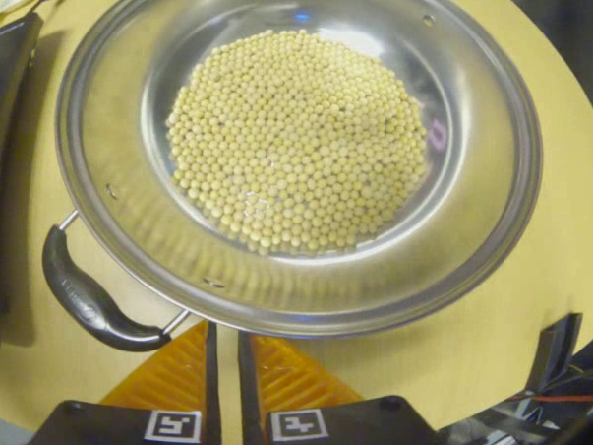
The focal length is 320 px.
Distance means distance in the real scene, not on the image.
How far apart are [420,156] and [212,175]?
14.2cm

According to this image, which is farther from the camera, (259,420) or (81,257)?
(81,257)

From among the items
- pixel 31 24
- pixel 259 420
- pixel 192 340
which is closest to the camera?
pixel 259 420

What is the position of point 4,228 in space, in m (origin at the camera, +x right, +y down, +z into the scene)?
(-0.242, 0.013, 0.180)

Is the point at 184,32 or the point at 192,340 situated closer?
the point at 192,340

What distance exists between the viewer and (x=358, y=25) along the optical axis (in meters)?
0.203

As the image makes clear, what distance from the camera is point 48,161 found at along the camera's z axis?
0.195m

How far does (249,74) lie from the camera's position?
0.203 metres

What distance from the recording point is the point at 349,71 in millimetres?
209

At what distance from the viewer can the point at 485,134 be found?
186 millimetres

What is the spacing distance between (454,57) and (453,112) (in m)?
0.050

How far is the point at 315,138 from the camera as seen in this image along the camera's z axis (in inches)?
7.89

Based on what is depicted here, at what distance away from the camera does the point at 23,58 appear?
0.163 metres

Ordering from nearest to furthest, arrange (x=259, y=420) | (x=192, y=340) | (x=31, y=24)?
(x=259, y=420)
(x=192, y=340)
(x=31, y=24)

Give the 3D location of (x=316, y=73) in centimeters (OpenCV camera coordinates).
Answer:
(2.0, -12.1, 20.7)

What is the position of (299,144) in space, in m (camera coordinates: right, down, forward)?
(0.003, -0.057, 0.199)

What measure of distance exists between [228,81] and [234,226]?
12.0cm

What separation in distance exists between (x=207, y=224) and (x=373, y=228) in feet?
0.334

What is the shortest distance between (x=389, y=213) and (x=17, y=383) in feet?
1.117

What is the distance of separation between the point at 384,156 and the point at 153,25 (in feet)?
0.631

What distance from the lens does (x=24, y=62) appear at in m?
0.167

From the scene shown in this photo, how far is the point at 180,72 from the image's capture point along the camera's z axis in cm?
19.6
